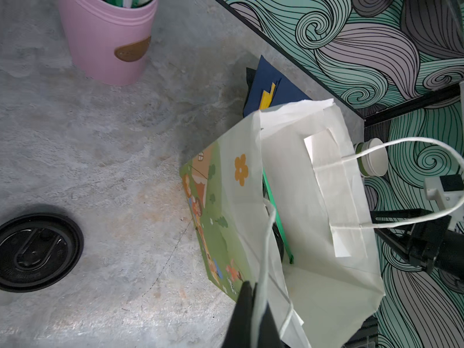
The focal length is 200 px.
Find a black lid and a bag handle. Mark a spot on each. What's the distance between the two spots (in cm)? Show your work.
Black lid: at (30, 253), depth ≈ 23.5 cm
Bag handle: at (370, 225), depth ≈ 23.7 cm
Difference across the image ≈ 41.4 cm
Depth difference = 23.7 - 23.5 = 0.2 cm
Straight-line distance = √(difference across the image² + depth difference²) = √(41.4² + 0.2²) = 41.4 cm
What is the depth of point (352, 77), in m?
0.688
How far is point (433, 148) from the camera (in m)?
0.671
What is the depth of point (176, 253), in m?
0.352
